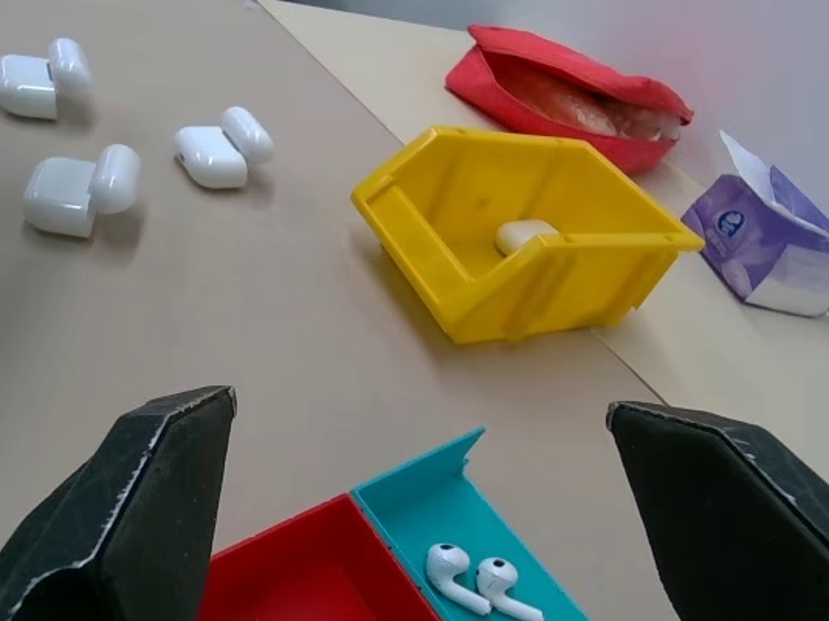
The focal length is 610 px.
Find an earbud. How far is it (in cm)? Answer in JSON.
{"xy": [448, 561], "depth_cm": 22.9}
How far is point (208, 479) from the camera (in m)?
0.086
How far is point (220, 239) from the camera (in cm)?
34.0
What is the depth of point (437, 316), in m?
0.315
